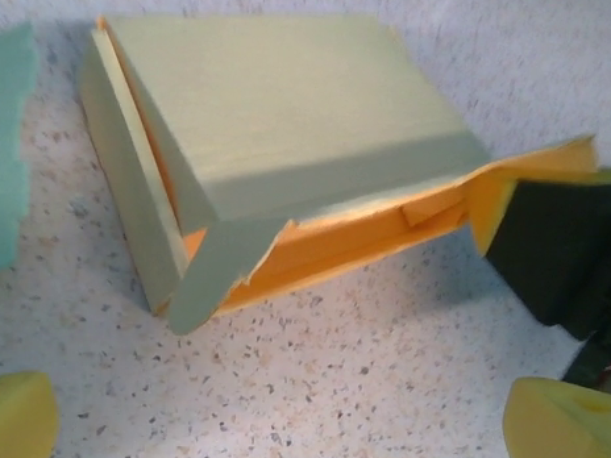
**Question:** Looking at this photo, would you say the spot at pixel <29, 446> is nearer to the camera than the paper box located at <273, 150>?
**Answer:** Yes

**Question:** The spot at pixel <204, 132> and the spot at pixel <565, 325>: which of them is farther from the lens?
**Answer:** The spot at pixel <565, 325>

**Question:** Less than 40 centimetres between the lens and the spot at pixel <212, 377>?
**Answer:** Yes

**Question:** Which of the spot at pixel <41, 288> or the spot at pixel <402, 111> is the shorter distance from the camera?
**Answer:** The spot at pixel <41, 288>

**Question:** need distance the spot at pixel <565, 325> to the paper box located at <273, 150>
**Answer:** 13.0 centimetres

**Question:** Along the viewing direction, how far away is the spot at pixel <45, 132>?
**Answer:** 19.9 centimetres

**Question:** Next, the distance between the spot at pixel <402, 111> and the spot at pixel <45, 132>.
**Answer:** 14.8 centimetres

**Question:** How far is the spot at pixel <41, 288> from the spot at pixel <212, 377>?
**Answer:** 7.1 centimetres

